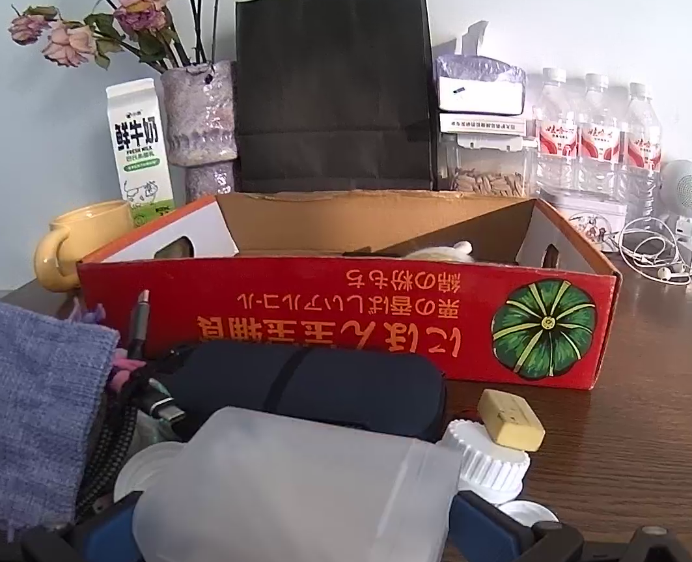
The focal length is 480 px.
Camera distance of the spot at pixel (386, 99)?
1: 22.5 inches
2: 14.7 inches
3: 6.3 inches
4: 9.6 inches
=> 1
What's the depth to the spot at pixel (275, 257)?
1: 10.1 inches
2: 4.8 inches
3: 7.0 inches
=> 1
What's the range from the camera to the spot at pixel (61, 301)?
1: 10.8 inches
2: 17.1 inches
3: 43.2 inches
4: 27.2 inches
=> 2
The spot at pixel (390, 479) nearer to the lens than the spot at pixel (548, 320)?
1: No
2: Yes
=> 2
